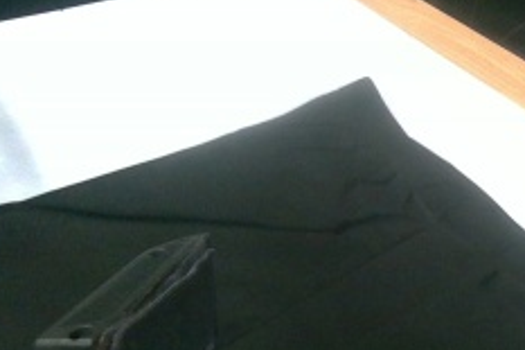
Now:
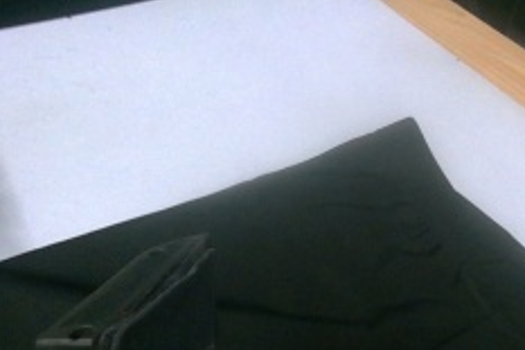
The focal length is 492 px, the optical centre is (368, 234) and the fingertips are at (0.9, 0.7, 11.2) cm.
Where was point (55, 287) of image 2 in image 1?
[76, 215]
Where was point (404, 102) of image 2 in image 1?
[363, 69]
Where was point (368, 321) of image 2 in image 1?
[336, 230]
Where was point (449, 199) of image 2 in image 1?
[403, 142]
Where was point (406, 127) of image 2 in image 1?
[364, 85]
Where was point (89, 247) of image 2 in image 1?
[104, 186]
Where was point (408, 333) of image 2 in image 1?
[370, 237]
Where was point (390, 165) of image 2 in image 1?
[351, 116]
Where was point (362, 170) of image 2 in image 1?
[327, 120]
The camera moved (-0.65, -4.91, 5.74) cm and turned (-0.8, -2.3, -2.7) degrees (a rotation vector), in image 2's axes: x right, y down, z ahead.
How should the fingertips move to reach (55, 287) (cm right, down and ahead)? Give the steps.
In image 1: (76, 215)
Lens distortion: small
Corrected for the turn = (76, 215) rotated by (0.8, 2.3, 2.7) degrees = (103, 196)
Disparity in y = 196 - 287 = -91 px
Pixels from centre = 196 - 234 = -38 px
Depth = (focal length × move down - pixels from centre × move ahead) / disparity = (492 × (-4.91) - (-38) × 5.74) / (-91) = (-2415.72 - (-218.12)) / (-91) = -2197.6 / (-91) = 24.1 cm
Right of the camera ≈ -15.5 cm
Down from the camera ≈ 2.7 cm
Offset = (right, down, depth) - fingertips = (-15.5, 2.7, 24.1) - (0.9, 0.7, 11.2) = (-16.4, 2.0, 12.9) cm
Would the fingertips close on that exact spot? no
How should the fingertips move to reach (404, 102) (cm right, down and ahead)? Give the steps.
In image 1: (363, 69)
Lens distortion: small
Corrected for the turn = (363, 69) rotated by (0.8, 2.3, 2.7) degrees = (391, 62)
Disparity in y = 62 - 102 = -40 px
Pixels from centre = 62 - 234 = -172 px
Depth = (focal length × move down - pixels from centre × move ahead) / disparity = (492 × (-4.91) - (-172) × 5.74) / (-40) = (-2415.72 - (-987.28)) / (-40) = -1428.44 / (-40) = 35.7 cm
Right of the camera = (x - centre x) × depth / focal length = (404 - 368) × 35.7 / 492 = 2.6 cm
Down from the camera = (y - centre y) × depth / focal length = (102 - 234) × 35.7 / 492 = -9.6 cm
Offset = (right, down, depth) - fingertips = (2.6, -9.6, 35.7) - (0.9, 0.7, 11.2) = (1.7, -10.3, 24.5) cm
Would the fingertips close on that exact spot? no
